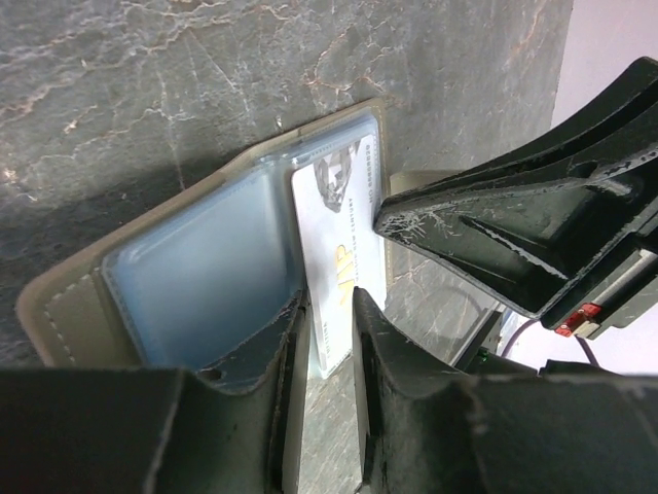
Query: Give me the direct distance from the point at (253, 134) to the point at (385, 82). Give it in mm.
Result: 84 millimeters
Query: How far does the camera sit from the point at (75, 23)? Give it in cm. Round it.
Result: 8 centimeters
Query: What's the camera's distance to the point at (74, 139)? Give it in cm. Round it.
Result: 9 centimeters
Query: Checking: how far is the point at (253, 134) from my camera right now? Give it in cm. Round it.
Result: 13 centimeters
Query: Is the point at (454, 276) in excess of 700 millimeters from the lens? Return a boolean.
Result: false
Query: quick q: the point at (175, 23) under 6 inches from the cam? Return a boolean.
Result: true
